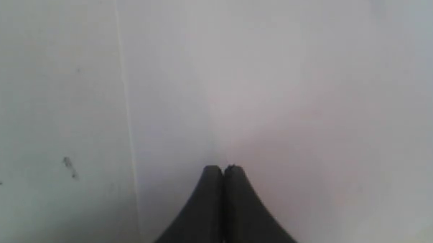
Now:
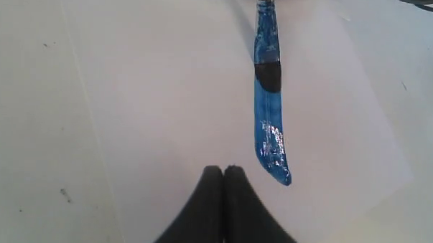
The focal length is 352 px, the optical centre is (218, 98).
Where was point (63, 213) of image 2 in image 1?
[63, 193]
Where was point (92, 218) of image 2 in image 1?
[103, 204]
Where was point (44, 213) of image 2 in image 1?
[35, 189]
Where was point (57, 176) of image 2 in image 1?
[62, 137]
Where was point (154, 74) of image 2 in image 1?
[213, 9]
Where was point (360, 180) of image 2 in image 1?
out of view
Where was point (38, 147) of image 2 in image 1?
[39, 90]
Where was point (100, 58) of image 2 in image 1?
out of view
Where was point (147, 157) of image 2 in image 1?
[189, 125]
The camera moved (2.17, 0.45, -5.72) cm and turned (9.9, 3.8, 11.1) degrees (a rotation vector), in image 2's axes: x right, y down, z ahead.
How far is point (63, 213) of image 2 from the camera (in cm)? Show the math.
Match in image 1: (63, 193)
Lens distortion: small
Without the rotation = (63, 193) rotated by (-9.9, -3.8, -11.1) degrees = (52, 301)
Disparity in y = 301 - 213 = 88 px
Pixels from centre = 301 - 98 = 203 px
Depth = (focal length * move down - pixels from centre * move ahead) / disparity = (352 * 0.45 - 203 * (-5.72)) / 88 = (158.4 - (-1161.16)) / 88 = 1319.56 / 88 = 15.0 cm
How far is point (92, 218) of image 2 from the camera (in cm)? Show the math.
Match in image 1: (103, 204)
Lens distortion: small
Without the rotation = (103, 204) rotated by (-9.9, -3.8, -11.1) degrees = (98, 303)
Disparity in y = 303 - 218 = 85 px
Pixels from centre = 303 - 98 = 205 px
Depth = (focal length * move down - pixels from centre * move ahead) / disparity = (352 * 0.45 - 205 * (-5.72)) / 85 = (158.4 - (-1172.6)) / 85 = 1331 / 85 = 15.7 cm
